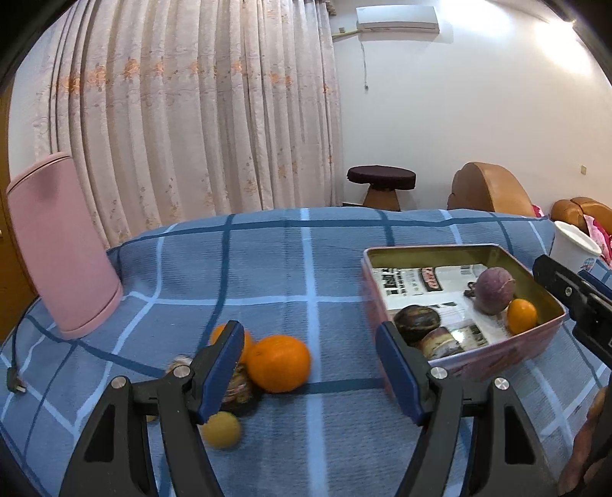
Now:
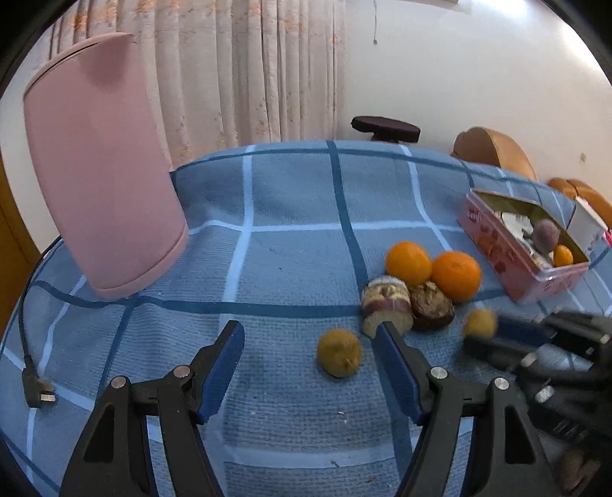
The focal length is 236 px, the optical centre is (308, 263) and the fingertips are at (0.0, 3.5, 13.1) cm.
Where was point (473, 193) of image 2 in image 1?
[366, 254]
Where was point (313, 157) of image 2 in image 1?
[209, 236]
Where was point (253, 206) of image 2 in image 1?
[161, 281]
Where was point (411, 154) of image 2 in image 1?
[309, 218]
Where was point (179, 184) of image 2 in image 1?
[122, 258]
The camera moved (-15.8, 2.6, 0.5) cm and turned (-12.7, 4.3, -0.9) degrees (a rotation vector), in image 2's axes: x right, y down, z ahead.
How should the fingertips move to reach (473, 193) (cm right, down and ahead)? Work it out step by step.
Match in image 1: (366, 254)
Lens distortion: too large to triangulate
Estimated depth ~ 22.4 cm
Right of the camera ~ 20.0 cm
Down from the camera ~ -8.4 cm
From the fingertips = (right, down, depth) - fingertips = (20.0, -8.4, 22.4) - (0.0, 3.5, 13.1) = (20.0, -11.9, 9.3) cm
Is that point where the fingertips would close? no
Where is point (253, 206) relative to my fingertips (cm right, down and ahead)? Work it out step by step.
Match in image 1: (161, 281)
Lens distortion: too large to triangulate
Estimated depth ~ 25.5 cm
Right of the camera ~ -6.1 cm
Down from the camera ~ -6.4 cm
From the fingertips = (right, down, depth) - fingertips = (-6.1, -6.4, 25.5) - (0.0, 3.5, 13.1) = (-6.1, -9.9, 12.4) cm
Is that point where the fingertips would close? no
